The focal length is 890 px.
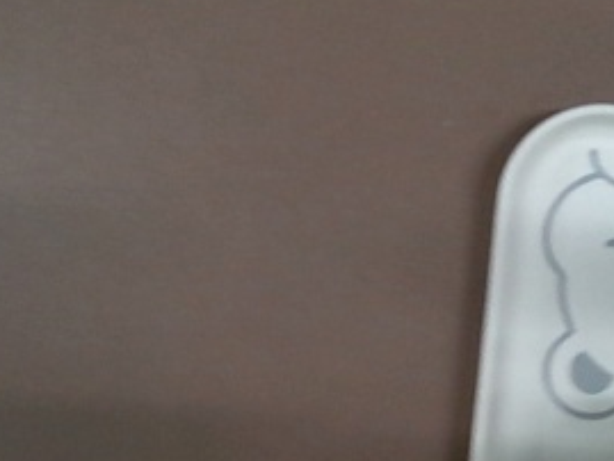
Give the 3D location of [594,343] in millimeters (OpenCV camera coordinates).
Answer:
(97, 38, 289)

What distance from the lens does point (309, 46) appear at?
11.80 inches

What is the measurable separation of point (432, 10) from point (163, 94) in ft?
0.309

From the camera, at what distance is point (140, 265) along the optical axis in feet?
0.996

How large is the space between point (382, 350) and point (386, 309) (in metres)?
0.014

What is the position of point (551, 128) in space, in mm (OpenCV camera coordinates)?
(78, -32, 281)

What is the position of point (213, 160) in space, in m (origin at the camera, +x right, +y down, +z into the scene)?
(-0.031, -0.023, 0.302)

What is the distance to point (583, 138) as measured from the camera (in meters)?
0.288

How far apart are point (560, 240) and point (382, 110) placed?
7.4cm

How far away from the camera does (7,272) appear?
1.008 feet

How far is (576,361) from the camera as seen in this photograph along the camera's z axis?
0.950 feet

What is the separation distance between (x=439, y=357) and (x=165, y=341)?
0.305ft

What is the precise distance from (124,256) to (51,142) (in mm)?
45

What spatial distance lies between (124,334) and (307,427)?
0.228 feet

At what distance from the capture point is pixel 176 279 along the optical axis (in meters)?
0.303

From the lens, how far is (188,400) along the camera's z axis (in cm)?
30.2

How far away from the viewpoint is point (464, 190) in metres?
0.295

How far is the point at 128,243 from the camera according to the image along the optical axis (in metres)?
0.304
